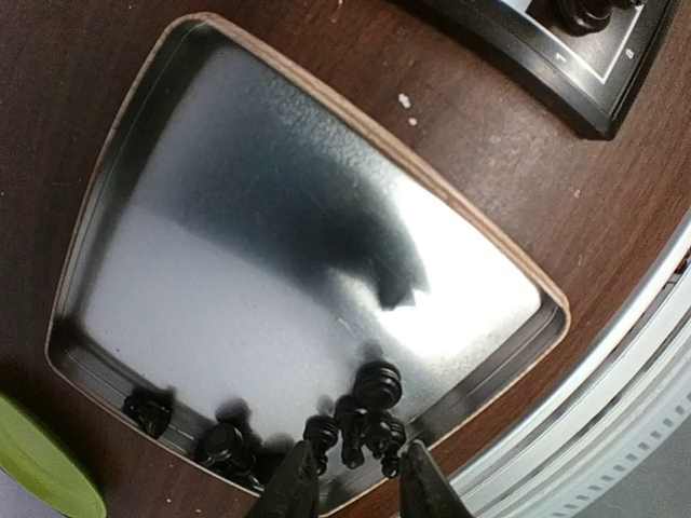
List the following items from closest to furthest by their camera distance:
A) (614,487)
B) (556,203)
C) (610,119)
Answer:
(610,119), (556,203), (614,487)

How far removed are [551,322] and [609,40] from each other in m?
0.100

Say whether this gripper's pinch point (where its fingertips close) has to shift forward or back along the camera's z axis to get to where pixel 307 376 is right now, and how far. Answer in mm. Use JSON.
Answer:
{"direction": "forward", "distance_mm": 49}

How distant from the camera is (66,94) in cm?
9.9

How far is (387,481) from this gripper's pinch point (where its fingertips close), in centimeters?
10.4

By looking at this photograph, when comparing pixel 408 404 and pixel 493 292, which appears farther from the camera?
pixel 408 404

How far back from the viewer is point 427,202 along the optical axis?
0.375 feet

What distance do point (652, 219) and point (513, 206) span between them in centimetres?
6.8

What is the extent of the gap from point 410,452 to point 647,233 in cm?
12.7

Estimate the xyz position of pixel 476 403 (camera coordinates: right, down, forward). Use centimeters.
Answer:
(4.8, 5.3, 13.3)

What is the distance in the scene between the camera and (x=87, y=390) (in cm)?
13.7

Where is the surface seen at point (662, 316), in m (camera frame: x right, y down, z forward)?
(0.147, 0.023, 0.131)

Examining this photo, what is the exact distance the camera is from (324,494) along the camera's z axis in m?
0.168

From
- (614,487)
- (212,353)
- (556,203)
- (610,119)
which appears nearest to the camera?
(610,119)

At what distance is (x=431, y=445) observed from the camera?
0.466 ft

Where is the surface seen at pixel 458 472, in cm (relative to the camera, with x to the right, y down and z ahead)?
(5.5, 10.9, 16.9)

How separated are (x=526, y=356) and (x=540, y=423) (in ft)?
0.203

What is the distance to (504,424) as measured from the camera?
155 mm

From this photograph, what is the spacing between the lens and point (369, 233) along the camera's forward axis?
11.9 cm

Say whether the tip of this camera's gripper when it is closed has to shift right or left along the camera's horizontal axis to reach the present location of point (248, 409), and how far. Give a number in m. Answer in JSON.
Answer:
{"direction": "left", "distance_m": 0.049}

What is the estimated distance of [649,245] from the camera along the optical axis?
0.119 m

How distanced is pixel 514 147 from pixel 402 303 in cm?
6.7

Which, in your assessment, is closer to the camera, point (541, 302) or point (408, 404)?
point (541, 302)

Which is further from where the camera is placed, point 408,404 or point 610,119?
point 408,404

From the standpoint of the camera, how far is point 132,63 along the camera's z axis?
97 mm

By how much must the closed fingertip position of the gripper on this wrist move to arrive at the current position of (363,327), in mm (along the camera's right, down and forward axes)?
(2, -32, 40)

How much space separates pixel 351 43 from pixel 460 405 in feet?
0.455
